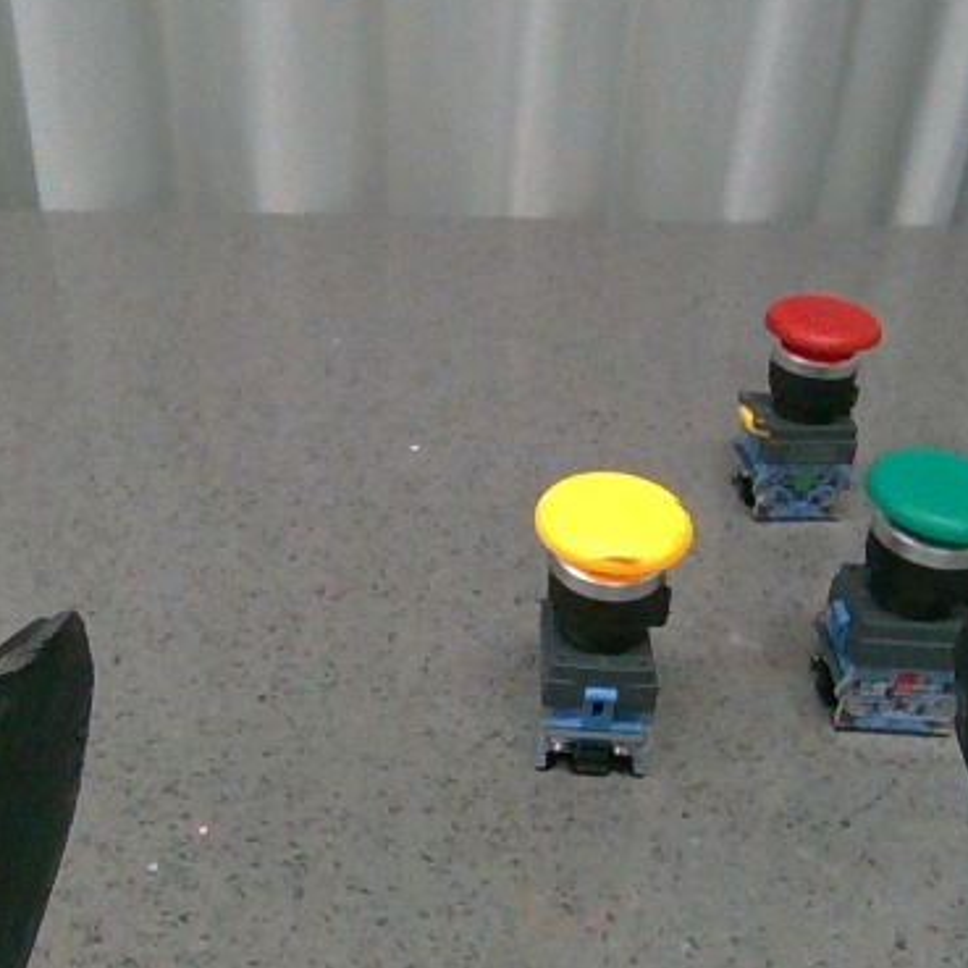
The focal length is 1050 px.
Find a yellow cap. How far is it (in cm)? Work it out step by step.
Location: (609, 525)
Edges: (536, 525), (691, 525)
Size in the image = 691 − 536 = 155 px
True size ≈ 3.8 cm
Depth = focal length × true size ÷ size in the image = 1050 × 3.8 ÷ 155 = 25.7 cm
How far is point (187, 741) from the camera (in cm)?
29.0
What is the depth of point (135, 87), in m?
0.662
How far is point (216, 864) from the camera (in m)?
0.256
